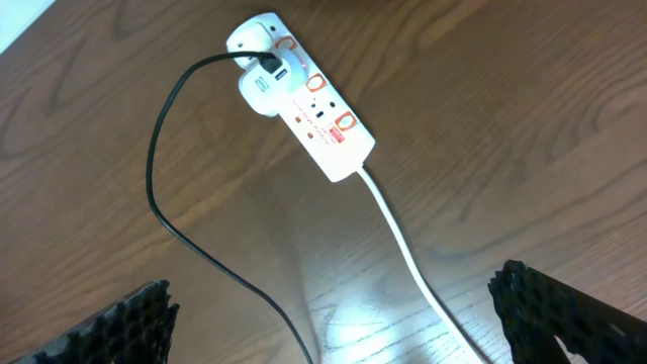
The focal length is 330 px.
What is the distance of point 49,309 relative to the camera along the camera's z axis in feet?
1.463

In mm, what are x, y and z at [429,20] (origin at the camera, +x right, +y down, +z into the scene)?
(120, -177, 361)

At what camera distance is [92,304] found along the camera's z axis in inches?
17.16

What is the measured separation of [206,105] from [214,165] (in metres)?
0.074

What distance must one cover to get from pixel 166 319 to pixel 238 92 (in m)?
0.340

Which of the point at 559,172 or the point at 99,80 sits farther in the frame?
the point at 99,80

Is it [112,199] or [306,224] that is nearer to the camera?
[306,224]

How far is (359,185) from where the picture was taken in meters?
0.377

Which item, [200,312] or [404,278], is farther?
[200,312]

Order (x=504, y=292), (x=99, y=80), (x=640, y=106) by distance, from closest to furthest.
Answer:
(x=504, y=292) → (x=640, y=106) → (x=99, y=80)

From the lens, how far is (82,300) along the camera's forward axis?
0.438 metres

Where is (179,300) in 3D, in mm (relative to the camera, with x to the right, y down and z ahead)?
(-180, 154, 416)

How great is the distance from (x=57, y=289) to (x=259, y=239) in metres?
0.299

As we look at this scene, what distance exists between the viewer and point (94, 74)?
16.56 inches

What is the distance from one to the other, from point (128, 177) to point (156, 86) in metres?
0.121

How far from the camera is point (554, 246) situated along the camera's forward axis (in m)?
0.350

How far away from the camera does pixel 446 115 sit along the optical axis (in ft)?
1.187

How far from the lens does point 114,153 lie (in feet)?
1.382

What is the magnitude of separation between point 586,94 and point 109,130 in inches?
21.96

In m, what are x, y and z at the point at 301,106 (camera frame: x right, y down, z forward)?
(-0.020, -0.080, 0.358)

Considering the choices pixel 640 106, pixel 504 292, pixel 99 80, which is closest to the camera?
pixel 504 292

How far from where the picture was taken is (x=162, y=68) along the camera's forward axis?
40.6cm

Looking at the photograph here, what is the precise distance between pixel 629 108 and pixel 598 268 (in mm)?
169
